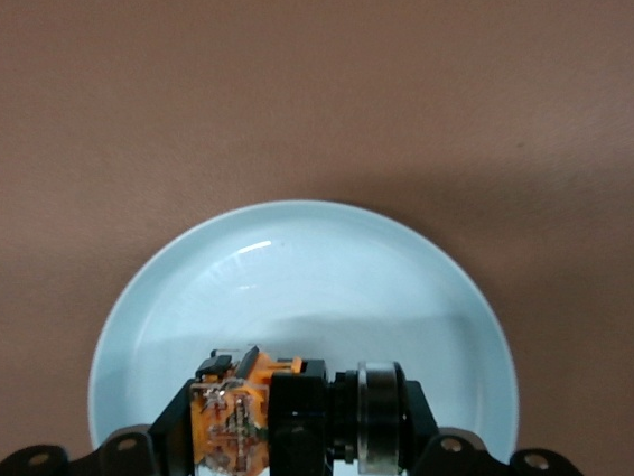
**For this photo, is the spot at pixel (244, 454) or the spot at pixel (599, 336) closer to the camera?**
the spot at pixel (244, 454)

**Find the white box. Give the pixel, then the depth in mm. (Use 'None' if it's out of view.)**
None

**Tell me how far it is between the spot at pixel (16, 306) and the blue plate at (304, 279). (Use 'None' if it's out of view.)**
139 mm

